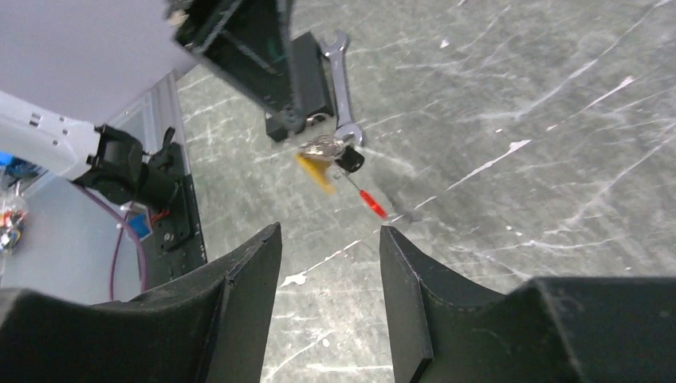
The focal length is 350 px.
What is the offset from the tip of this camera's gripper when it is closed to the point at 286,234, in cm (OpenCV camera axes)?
(-7.0, 3.9, 30.3)

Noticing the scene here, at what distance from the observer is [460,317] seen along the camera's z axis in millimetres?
46

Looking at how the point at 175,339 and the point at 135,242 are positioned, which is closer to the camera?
the point at 175,339

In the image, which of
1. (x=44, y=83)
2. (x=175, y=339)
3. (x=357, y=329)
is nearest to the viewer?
(x=175, y=339)

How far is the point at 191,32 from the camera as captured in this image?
0.703 feet

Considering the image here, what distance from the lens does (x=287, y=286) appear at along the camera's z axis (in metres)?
0.423

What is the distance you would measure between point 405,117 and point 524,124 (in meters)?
0.138

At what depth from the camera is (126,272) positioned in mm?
550

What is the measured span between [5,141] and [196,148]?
24.9cm

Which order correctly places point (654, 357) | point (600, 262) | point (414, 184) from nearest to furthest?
point (654, 357) < point (600, 262) < point (414, 184)

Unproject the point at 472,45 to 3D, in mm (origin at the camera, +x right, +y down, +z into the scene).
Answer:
(164, -184, 439)

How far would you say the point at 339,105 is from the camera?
0.488 m

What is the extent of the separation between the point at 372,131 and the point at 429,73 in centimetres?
10.5

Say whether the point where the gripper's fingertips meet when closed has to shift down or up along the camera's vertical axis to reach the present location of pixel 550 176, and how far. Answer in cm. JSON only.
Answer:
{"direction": "up", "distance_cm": 3.2}

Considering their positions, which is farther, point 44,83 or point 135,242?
point 44,83

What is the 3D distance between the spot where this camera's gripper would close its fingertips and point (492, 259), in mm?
248

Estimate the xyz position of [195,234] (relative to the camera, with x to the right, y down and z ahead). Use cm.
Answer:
(-22.4, 6.8, 52.0)

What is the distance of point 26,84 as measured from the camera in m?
0.631

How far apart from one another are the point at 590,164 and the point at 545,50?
15.0cm

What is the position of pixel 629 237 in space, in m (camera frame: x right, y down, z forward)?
(0.250, 0.042, 0.300)

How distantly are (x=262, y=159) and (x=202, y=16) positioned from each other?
30.5 centimetres

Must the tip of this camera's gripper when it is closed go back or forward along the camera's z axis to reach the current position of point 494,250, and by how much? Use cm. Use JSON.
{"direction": "forward", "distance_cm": 19.2}

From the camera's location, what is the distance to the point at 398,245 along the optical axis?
11.3 centimetres

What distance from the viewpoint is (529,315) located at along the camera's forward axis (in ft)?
0.116

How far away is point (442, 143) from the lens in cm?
40.7

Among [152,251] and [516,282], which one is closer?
[516,282]

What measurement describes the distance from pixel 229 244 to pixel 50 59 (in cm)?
49.3
